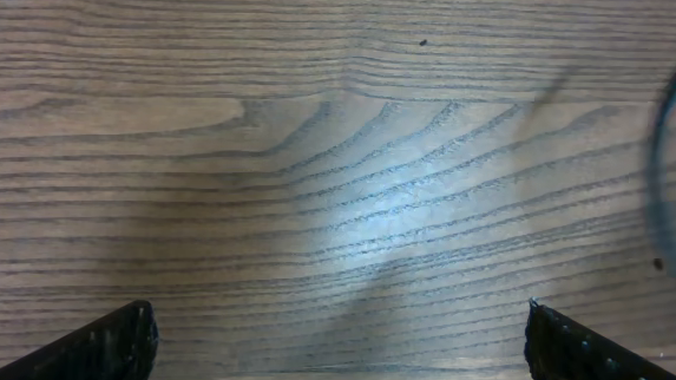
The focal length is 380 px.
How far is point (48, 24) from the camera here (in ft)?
0.575

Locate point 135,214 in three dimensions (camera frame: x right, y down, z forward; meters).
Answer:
(-0.089, 0.011, 0.170)

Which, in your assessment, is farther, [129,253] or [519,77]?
[519,77]

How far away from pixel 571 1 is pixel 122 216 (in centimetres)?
24.5

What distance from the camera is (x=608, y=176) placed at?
0.188 m

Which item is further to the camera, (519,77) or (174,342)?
(519,77)

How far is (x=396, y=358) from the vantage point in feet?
0.563

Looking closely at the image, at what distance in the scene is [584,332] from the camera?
0.075m

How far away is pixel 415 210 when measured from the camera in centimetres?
17.9

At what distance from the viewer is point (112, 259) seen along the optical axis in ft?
0.548

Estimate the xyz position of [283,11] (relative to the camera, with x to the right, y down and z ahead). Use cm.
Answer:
(-2.6, -8.6, 18.4)

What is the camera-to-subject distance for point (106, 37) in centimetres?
17.7

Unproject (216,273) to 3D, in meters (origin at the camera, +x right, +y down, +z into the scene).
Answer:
(-0.053, 0.037, 0.169)

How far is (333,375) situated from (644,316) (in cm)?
15.4

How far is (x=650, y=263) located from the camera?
185mm

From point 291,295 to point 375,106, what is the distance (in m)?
0.095

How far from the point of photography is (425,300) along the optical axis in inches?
6.89

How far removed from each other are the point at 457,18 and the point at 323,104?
8.1 centimetres

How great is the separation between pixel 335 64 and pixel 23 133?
0.142m

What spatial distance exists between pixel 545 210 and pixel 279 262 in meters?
0.130
